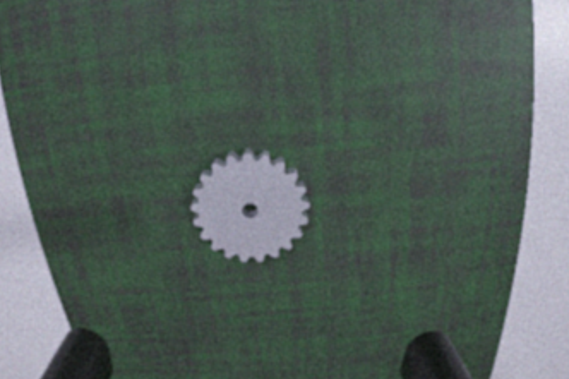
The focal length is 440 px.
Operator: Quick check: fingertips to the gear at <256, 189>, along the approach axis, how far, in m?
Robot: ~0.099 m
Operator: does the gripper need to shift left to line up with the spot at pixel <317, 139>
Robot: nope
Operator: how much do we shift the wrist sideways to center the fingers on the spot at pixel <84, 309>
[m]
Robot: 0.093 m to the left
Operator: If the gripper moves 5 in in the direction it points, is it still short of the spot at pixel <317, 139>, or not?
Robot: nope
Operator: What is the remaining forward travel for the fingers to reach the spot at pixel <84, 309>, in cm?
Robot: ~11.1 cm
